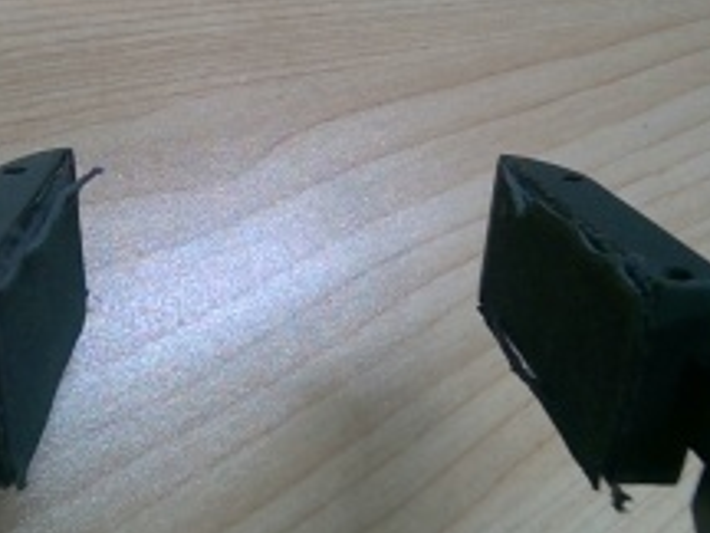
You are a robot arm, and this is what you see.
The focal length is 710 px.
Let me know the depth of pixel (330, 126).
14.1 cm
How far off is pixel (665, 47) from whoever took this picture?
22.2 cm
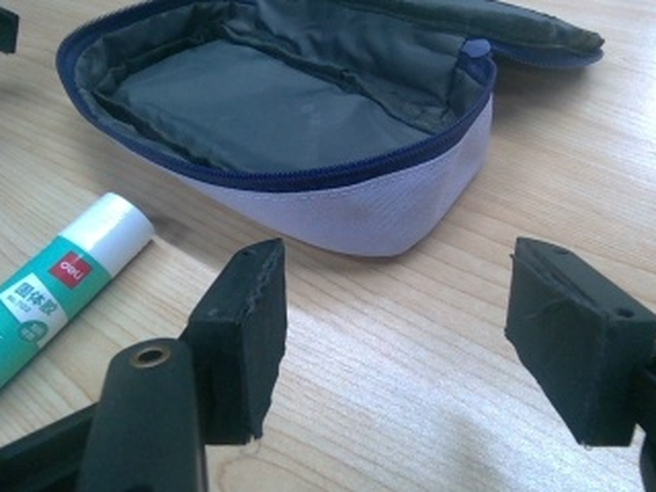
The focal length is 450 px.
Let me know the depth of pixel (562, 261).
8.4 cm
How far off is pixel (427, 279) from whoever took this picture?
16.9 cm
